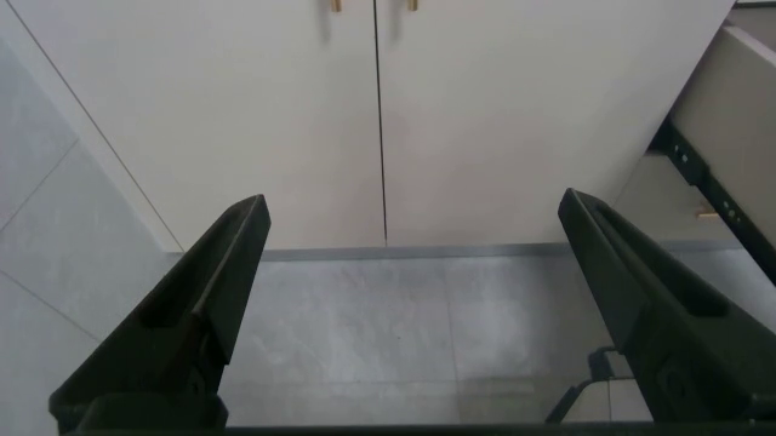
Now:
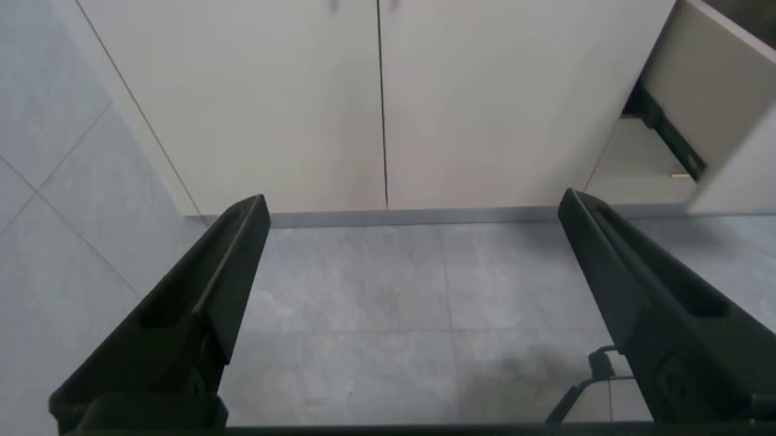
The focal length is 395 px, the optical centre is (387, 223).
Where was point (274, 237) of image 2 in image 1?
[265, 272]
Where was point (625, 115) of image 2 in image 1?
[652, 150]
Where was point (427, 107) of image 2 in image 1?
[431, 144]
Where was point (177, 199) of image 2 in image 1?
[157, 237]
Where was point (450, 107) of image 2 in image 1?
[457, 144]
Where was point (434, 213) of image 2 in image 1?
[437, 247]
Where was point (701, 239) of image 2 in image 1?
[725, 274]
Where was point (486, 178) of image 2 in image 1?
[495, 216]
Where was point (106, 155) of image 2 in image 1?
[70, 200]
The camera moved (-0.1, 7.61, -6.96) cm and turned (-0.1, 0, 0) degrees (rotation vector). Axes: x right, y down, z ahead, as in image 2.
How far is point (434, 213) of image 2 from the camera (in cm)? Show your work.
In image 1: (437, 247)
Lens distortion: small
With the camera's turn undone = (437, 247) rotated by (0.1, 0, 0) degrees = (437, 246)
Shift in y = 246 - 213 = 33 px
Pixels from centre = 246 - 223 = 23 px
Depth = (focal length × move down - pixels from centre × move ahead) / shift = (395 × 7.61 - 23 × (-6.96)) / 33 = (3005.95 - (-160.08)) / 33 = 3166.03 / 33 = 95.9 cm
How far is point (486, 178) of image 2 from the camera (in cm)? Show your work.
In image 1: (495, 216)
Lens distortion: small
With the camera's turn undone = (495, 216) rotated by (0.1, 0, 0) degrees = (495, 215)
Shift in y = 215 - 178 = 37 px
Pixels from centre = 215 - 223 = -8 px
Depth = (focal length × move down - pixels from centre × move ahead) / shift = (395 × 7.61 - (-8) × (-6.96)) / 37 = (3005.95 - 55.68) / 37 = 2950.27 / 37 = 79.7 cm
